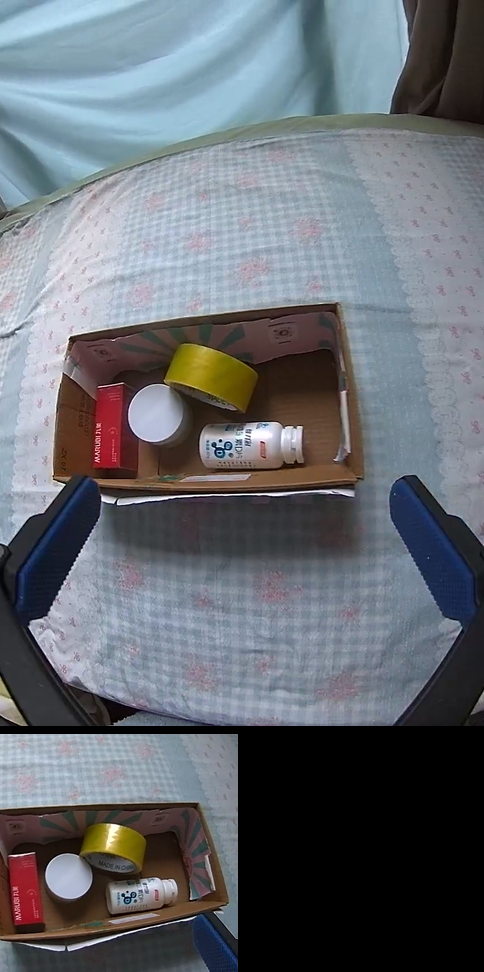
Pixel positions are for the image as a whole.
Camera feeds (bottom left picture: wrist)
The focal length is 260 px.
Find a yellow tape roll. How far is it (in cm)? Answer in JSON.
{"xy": [113, 846], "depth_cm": 34.6}
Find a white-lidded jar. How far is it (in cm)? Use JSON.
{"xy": [68, 876], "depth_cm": 37.0}
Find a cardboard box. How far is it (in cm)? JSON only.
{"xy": [110, 927], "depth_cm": 29.3}
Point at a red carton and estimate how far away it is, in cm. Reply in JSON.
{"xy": [26, 892], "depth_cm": 35.4}
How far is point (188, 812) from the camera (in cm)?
39.9
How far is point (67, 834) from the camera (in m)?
0.414
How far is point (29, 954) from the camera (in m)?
0.355
